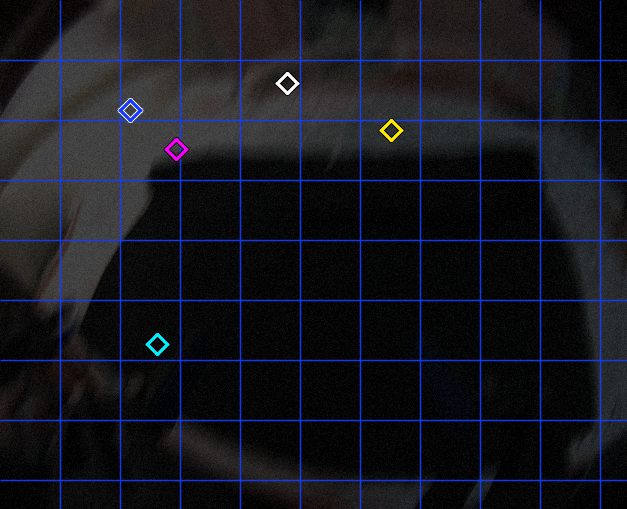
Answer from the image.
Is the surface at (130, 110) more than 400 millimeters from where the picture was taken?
yes

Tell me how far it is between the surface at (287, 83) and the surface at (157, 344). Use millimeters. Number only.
1162

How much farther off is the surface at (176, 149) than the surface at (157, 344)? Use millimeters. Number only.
337

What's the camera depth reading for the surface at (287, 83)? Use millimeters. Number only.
907

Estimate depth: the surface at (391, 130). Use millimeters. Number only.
438

